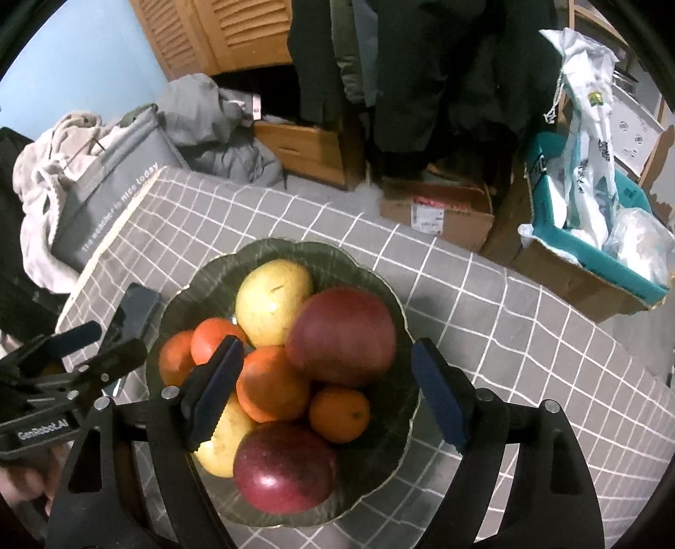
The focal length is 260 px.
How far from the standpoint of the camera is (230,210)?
12.31 inches

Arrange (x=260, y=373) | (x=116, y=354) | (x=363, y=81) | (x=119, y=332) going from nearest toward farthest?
(x=116, y=354) → (x=260, y=373) → (x=119, y=332) → (x=363, y=81)

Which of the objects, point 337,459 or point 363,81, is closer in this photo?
point 337,459

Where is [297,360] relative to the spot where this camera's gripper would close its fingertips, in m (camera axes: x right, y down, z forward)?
(-0.020, 0.020, 0.034)

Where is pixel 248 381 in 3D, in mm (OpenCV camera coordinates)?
(-55, 76, 167)

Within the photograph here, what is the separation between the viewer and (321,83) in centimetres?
39.2

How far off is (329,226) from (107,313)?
35.8 cm

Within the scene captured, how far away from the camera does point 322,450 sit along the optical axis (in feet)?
0.442

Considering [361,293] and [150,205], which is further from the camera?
[150,205]

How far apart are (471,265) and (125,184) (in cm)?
56.2

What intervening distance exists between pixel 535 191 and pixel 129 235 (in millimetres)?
673

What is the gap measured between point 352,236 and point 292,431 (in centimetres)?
18.4

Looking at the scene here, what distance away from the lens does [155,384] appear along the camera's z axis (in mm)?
193

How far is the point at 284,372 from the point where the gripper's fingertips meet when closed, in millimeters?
59

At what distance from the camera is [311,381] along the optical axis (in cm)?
17.6

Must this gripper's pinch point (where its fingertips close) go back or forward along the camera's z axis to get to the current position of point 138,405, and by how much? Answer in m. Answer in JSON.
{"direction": "back", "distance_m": 0.065}

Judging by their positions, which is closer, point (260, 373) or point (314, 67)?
point (260, 373)

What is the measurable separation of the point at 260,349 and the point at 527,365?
0.726 ft

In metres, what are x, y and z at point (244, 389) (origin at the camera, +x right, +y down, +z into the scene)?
(-0.059, 0.083, 0.167)

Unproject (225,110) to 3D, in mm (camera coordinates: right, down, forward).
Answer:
(-278, -449, 576)

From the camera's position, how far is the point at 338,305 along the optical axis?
0.157 m

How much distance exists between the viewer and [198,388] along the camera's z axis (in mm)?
73

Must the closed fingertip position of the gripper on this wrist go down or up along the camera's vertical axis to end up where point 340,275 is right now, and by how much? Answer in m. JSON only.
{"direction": "up", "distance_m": 0.035}

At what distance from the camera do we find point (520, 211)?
349 mm

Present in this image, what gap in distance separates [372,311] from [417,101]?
1.117 ft

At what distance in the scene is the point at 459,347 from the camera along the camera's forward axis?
18.6 centimetres

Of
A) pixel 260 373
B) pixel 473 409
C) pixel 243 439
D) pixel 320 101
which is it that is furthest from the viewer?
pixel 320 101
